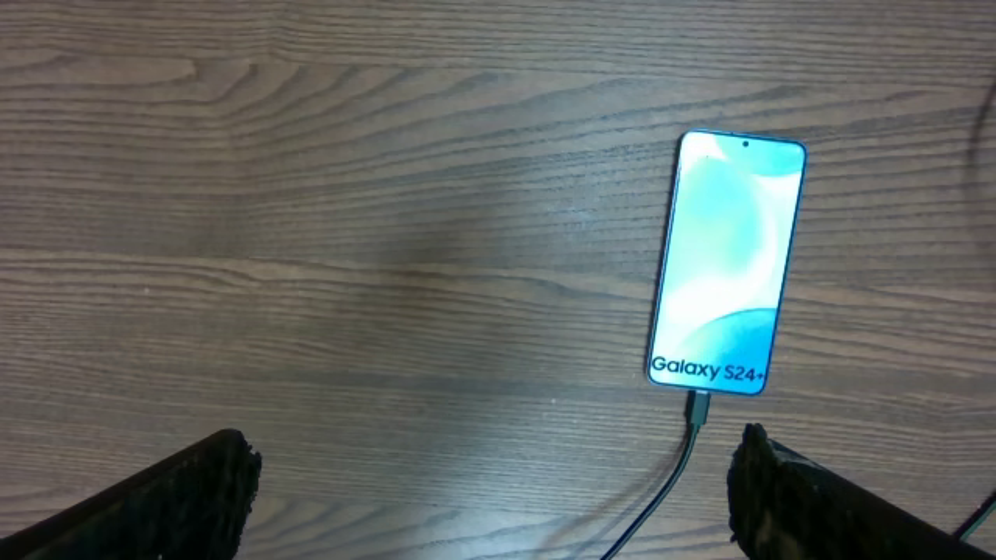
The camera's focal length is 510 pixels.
Question: Before the grasp: does the phone fit within a 5 cm grip aperture? Yes or no?
Answer: No.

Question: What is the longest dimension of the phone? I need it in cm. Digits only.
Answer: 15.7

Question: What is the depth value of the phone? I need it in cm. Digits only.
Answer: 30.2

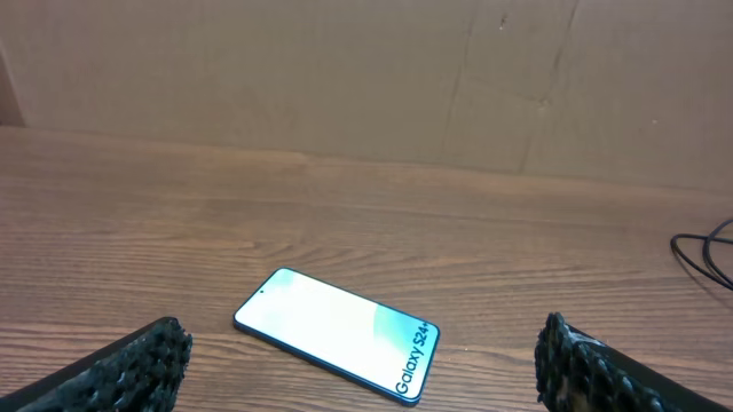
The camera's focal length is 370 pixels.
Question: What is the depth value of the phone? I need it in cm. Digits only.
Answer: 28.9

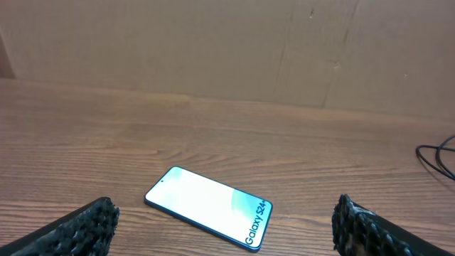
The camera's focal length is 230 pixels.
Question: What is the depth value of the phone? I need it in cm. Digits only.
Answer: 29.3

